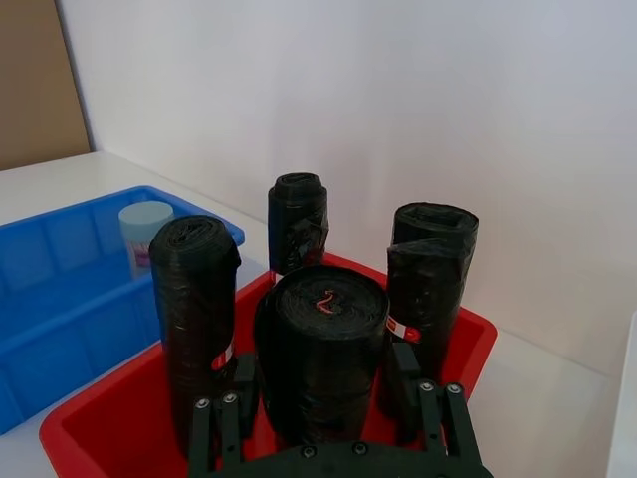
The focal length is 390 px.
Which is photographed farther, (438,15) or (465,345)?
(438,15)

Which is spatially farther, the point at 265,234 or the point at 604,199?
the point at 265,234

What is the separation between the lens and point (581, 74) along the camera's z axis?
10.89 inches

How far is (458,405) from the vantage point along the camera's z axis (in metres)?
0.13

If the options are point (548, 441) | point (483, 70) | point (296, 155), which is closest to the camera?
point (548, 441)

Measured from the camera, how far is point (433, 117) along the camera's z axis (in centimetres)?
35.2

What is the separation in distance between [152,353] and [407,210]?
0.18 m

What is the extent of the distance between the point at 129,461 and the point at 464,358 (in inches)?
9.30

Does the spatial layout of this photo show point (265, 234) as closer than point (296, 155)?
No

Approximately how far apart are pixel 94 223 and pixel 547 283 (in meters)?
0.46

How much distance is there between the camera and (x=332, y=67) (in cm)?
39.5

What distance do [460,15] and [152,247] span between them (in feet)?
0.96

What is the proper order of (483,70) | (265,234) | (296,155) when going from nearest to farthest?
(483,70) < (296,155) < (265,234)

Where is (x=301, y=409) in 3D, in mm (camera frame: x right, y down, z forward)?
(-7, 70, 161)

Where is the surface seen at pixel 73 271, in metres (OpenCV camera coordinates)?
(-0.261, 0.034, 0.416)

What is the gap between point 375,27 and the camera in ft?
1.16

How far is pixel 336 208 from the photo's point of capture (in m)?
0.46

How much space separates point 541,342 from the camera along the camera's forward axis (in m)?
0.37

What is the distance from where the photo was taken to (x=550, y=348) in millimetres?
365

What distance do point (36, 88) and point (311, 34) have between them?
53.5cm

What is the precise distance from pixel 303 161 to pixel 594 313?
0.33 m

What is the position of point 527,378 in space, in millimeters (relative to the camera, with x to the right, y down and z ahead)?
(182, 121, 336)

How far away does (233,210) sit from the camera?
0.58 metres
